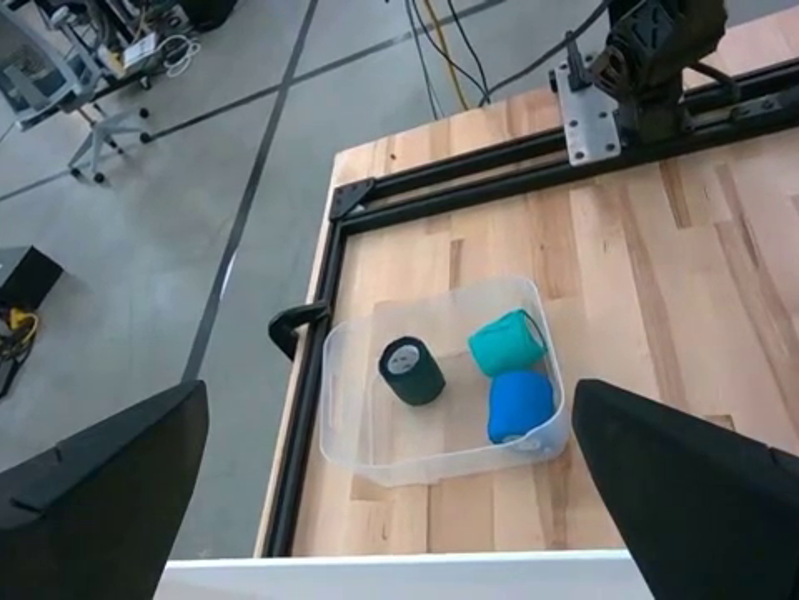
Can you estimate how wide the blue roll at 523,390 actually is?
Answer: 4.8 centimetres
